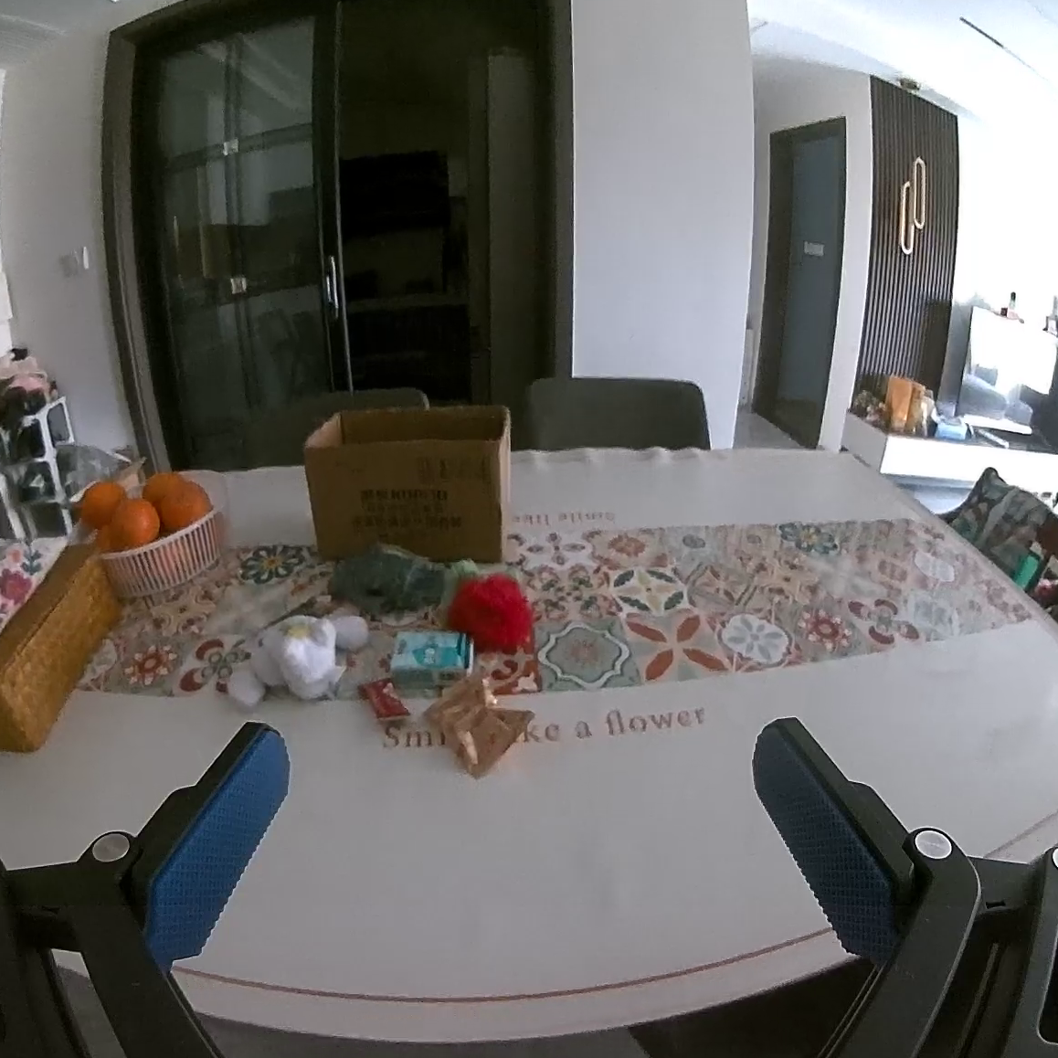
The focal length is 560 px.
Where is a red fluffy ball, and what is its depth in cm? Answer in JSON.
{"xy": [491, 608], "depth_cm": 52.2}
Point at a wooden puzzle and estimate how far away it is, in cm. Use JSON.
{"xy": [480, 734], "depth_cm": 43.0}
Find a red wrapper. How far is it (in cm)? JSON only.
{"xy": [384, 700], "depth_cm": 46.7}
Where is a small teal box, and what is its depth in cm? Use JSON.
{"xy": [431, 654], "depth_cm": 50.2}
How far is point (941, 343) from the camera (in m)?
2.417
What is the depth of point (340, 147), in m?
1.425
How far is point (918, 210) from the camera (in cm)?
196.4
